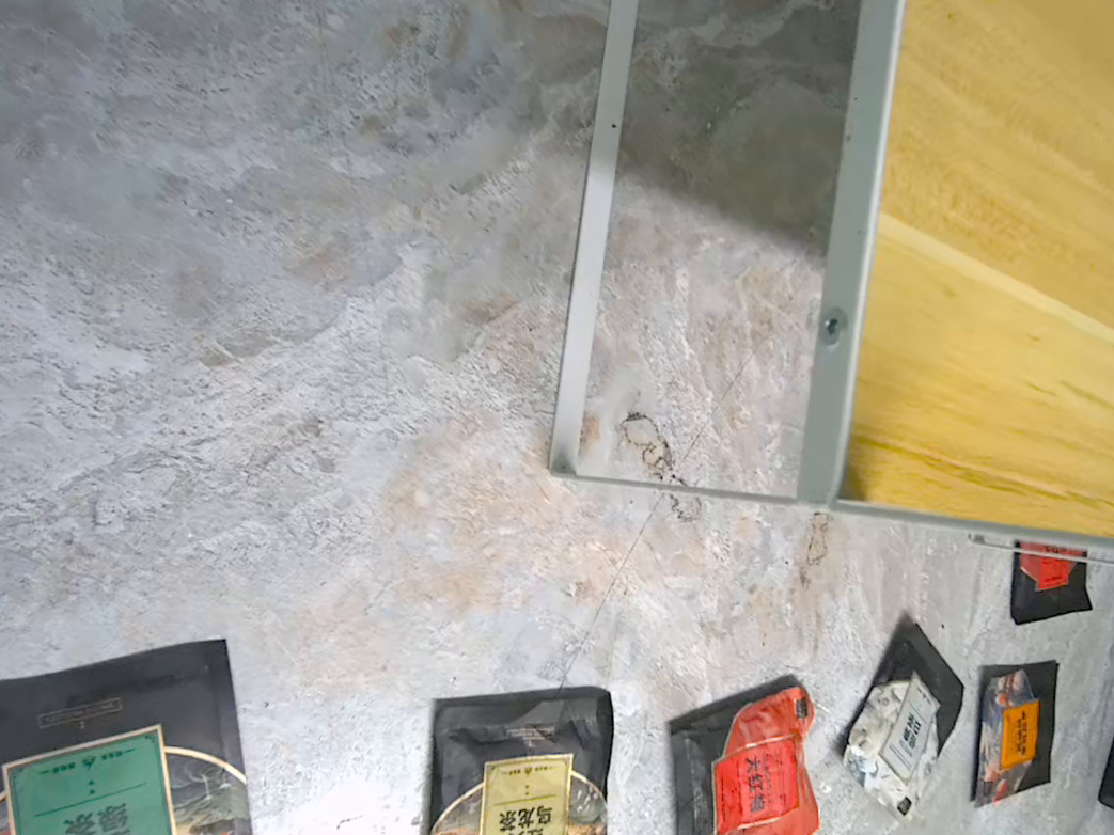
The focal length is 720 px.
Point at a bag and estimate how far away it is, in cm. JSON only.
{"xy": [518, 746], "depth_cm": 28.9}
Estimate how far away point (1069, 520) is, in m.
0.202
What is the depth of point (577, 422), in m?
0.297
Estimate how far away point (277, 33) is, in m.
0.234
